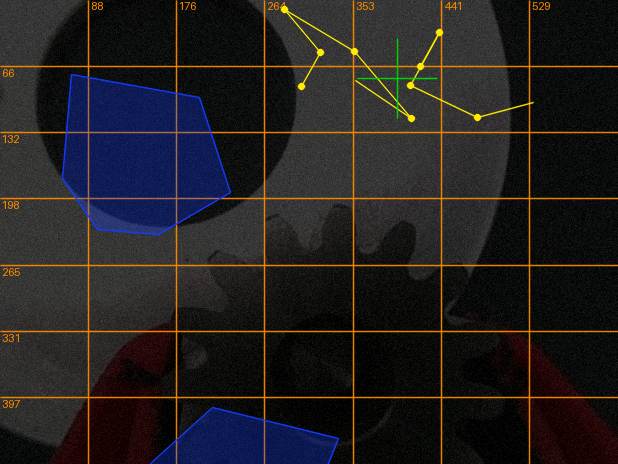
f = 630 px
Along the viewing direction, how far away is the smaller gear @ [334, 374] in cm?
8.8 cm.

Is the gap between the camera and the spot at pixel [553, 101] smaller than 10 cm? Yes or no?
No.

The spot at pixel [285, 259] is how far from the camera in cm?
7.9 cm.

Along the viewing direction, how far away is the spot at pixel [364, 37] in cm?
12.8 cm.

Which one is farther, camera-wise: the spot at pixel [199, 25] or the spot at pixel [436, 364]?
The spot at pixel [199, 25].

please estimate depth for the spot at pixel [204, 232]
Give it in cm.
12.4 cm.

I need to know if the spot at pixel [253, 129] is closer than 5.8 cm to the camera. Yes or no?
No.

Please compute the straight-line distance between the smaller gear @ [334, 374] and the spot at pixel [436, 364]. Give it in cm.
1.5 cm.

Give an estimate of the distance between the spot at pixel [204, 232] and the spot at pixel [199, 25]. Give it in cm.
4.4 cm.

